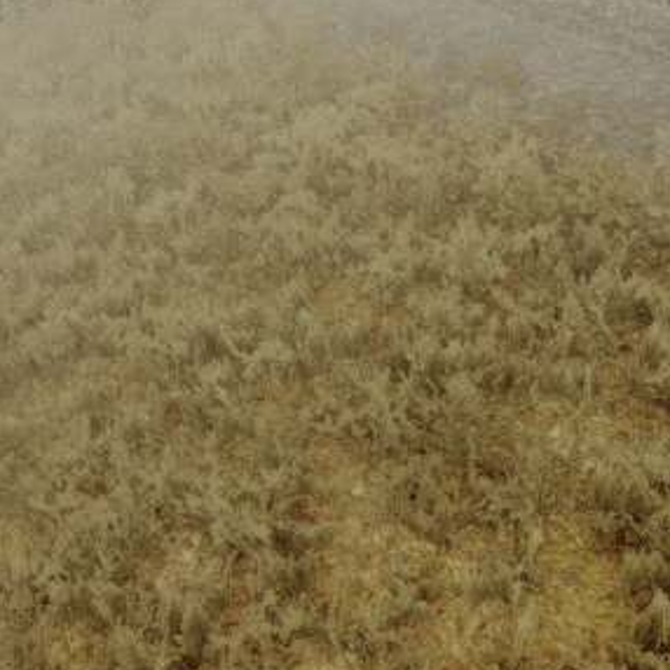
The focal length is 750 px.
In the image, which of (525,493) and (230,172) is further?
(230,172)

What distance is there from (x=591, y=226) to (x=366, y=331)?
1624 millimetres

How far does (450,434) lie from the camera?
4.49 meters

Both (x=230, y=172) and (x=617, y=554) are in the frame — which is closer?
(x=617, y=554)

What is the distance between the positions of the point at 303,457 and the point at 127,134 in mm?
3859

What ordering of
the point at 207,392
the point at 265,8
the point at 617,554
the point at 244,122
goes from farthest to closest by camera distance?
the point at 265,8
the point at 244,122
the point at 207,392
the point at 617,554

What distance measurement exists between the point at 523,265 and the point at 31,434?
3677 millimetres

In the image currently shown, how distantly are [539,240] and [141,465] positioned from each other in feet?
10.1

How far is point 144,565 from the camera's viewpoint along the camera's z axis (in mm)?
4453

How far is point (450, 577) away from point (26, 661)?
214 centimetres

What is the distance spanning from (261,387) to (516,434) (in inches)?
60.4

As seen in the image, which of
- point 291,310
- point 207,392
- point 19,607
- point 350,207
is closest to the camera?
point 19,607

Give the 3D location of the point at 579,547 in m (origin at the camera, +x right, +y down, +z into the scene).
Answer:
(1.14, 0.98, 4.33)

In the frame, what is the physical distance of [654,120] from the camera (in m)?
5.87

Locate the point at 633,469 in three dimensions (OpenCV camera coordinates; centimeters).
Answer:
(135, 57, 411)

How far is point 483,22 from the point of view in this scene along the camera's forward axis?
24.4ft

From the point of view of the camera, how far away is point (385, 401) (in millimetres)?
4247

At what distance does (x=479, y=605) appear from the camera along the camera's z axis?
13.7 ft

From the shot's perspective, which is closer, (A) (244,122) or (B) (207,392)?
(B) (207,392)

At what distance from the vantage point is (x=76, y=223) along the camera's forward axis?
19.2ft

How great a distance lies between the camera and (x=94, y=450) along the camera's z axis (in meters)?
4.82

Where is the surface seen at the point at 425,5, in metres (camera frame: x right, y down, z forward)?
(0.99, -3.56, 7.94)

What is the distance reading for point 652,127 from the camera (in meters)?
5.84
